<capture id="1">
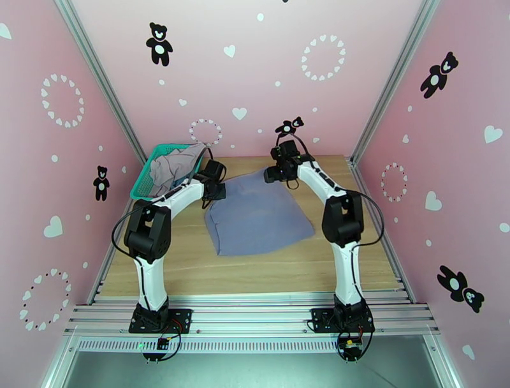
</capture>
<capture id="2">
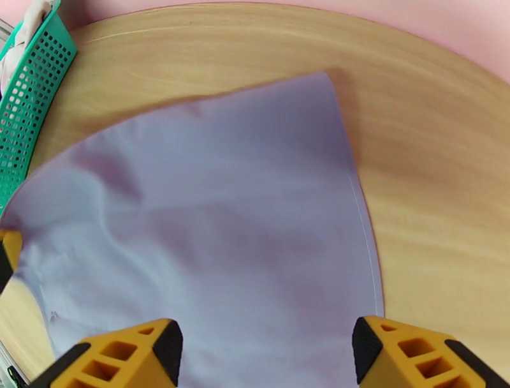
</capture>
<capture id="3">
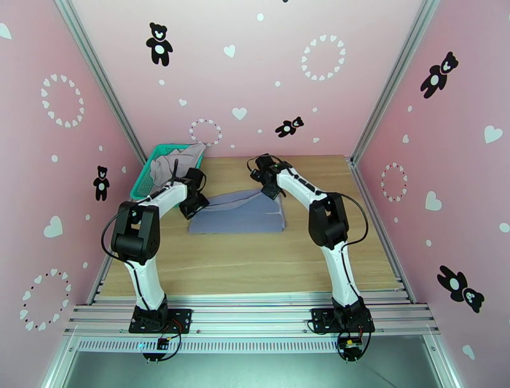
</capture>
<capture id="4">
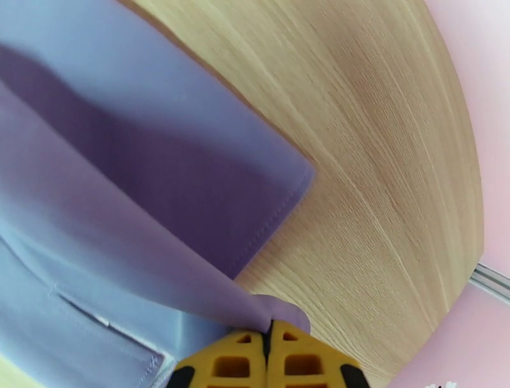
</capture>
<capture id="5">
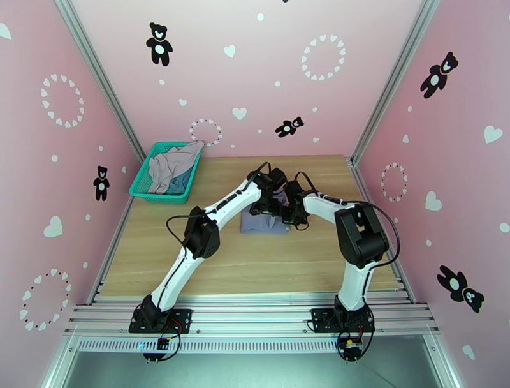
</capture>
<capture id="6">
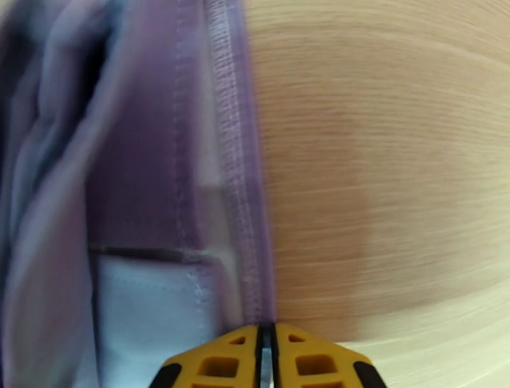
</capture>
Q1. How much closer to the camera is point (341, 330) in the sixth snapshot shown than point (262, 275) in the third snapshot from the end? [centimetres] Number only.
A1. 7.9

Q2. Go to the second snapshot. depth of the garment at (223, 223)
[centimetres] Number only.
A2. 21.2

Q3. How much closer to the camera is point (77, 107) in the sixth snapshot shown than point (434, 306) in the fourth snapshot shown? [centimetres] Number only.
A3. 24.3

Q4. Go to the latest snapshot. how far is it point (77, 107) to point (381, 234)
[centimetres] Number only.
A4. 11.0

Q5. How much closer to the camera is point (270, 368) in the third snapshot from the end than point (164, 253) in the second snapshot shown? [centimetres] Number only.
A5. 15.8

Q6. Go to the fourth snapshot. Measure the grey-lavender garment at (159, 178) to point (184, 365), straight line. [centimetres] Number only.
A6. 9.2

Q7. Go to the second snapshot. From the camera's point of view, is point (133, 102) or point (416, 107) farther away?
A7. point (133, 102)

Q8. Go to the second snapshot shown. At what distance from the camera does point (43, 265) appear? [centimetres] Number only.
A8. 25.1

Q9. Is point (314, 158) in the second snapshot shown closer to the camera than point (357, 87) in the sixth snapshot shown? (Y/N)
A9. N

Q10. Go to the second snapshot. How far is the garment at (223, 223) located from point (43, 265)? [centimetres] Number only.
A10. 27.3

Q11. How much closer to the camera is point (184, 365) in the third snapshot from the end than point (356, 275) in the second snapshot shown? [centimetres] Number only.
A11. 13.0

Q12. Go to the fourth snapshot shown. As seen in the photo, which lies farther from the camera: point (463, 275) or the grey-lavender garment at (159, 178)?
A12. point (463, 275)

